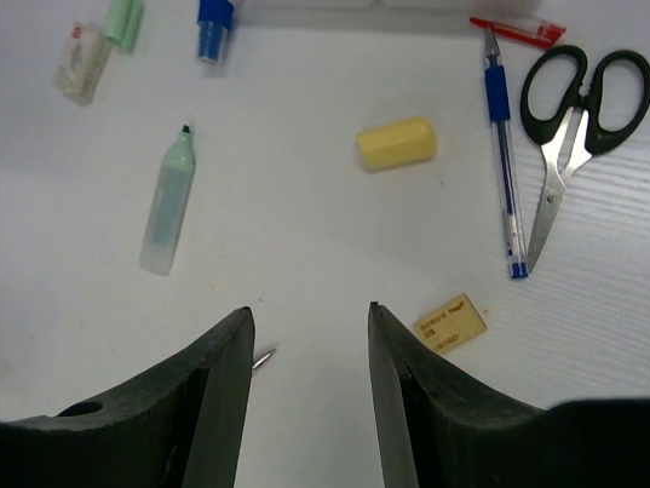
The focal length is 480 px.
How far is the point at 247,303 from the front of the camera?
0.311 m

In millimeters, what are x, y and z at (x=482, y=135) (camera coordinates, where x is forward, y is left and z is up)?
(260, -85, 59)

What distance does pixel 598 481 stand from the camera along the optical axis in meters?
0.030

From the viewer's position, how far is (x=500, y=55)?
10.14 inches

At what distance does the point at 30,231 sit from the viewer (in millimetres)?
398

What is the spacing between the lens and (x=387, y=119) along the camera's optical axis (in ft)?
0.925

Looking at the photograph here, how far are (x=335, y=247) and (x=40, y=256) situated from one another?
10.31 inches

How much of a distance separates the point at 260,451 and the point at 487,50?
0.272 meters

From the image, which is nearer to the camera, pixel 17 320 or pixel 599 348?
pixel 599 348

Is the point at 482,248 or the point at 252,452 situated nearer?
the point at 482,248

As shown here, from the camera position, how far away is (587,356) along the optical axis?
23.3 centimetres

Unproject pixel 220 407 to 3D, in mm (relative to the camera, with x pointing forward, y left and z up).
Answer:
(97, 21, -33)

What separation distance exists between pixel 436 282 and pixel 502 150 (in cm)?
7.8

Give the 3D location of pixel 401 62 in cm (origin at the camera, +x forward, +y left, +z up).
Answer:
(28.1, -4.5, 10.6)

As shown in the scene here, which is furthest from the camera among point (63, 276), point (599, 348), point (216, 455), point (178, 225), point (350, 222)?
point (63, 276)

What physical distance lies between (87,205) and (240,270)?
0.493 ft

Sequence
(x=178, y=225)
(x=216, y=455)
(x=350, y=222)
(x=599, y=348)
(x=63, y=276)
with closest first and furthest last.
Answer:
(x=216, y=455) < (x=599, y=348) < (x=350, y=222) < (x=178, y=225) < (x=63, y=276)

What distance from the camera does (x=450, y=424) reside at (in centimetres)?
5.3

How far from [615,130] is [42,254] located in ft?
1.349

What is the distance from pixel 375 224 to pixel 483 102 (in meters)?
0.089

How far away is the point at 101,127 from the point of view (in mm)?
373

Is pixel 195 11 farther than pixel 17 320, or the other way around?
pixel 17 320

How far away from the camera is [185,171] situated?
1.073 feet
